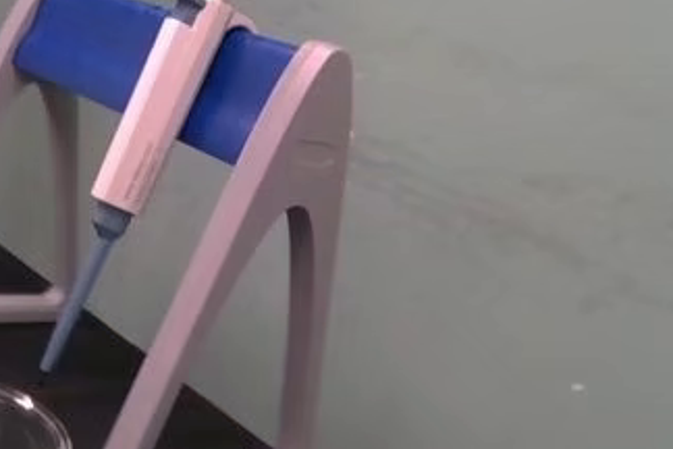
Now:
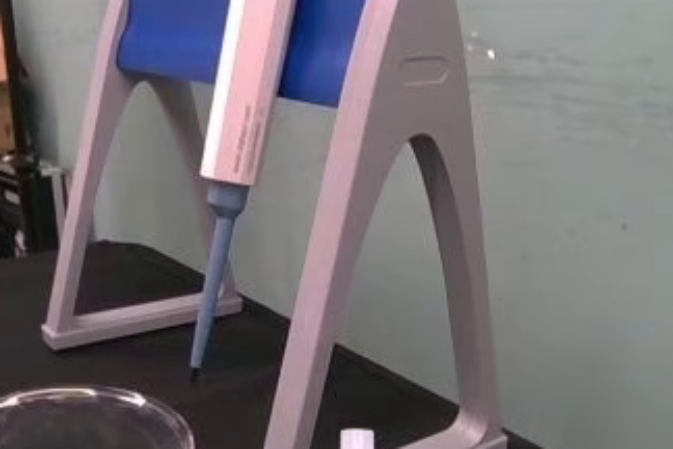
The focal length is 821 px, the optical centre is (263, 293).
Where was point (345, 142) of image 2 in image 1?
[235, 199]
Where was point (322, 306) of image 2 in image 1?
[184, 340]
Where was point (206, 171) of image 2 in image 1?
[98, 192]
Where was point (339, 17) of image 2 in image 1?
[249, 86]
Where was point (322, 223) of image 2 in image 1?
[200, 265]
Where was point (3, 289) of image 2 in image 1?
out of view
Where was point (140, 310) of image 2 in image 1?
out of view
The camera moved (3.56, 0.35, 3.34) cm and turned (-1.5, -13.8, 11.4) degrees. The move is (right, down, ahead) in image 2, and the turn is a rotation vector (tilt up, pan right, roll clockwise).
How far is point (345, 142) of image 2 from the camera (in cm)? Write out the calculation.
In image 1: (235, 199)
Lens distortion: small
Corrected for the turn = (235, 199) rotated by (1.5, 13.8, -11.4) degrees = (413, 163)
Shift in x = 413 - 345 = 68 px
Pixels from centre = 413 - 263 = 150 px
Depth = (focal length * move right - pixels from centre * move ahead) / shift = (821 * 3.56 - 150 * 3.34) / 68 = (2922.76 - 501) / 68 = 2421.76 / 68 = 35.6 cm
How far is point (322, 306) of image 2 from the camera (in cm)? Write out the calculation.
In image 1: (184, 340)
Lens distortion: small
Corrected for the turn = (184, 340) rotated by (1.5, 13.8, -11.4) degrees = (390, 314)
Shift in x = 390 - 322 = 68 px
Pixels from centre = 390 - 263 = 127 px
Depth = (focal length * move right - pixels from centre * move ahead) / shift = (821 * 3.56 - 127 * 3.34) / 68 = (2922.76 - 424.18) / 68 = 2498.58 / 68 = 36.7 cm
